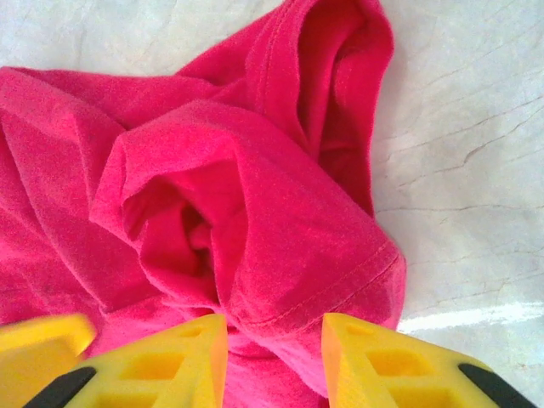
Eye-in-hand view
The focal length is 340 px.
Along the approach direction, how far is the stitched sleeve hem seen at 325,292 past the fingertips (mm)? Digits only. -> 30
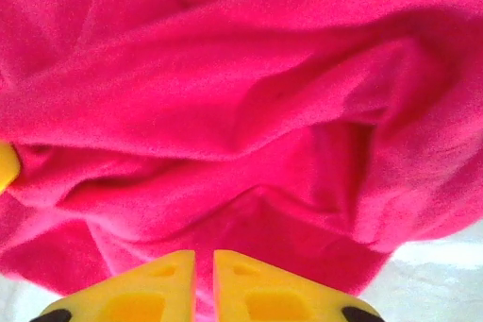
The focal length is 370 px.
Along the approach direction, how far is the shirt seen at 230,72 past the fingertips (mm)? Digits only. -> 58
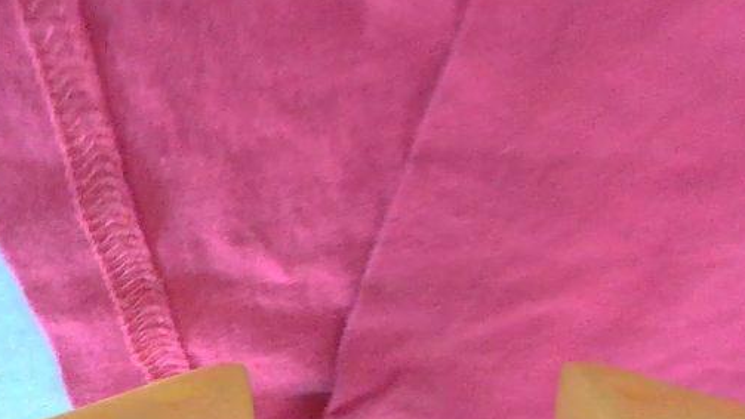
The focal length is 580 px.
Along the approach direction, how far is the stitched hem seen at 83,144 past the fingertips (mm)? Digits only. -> 13
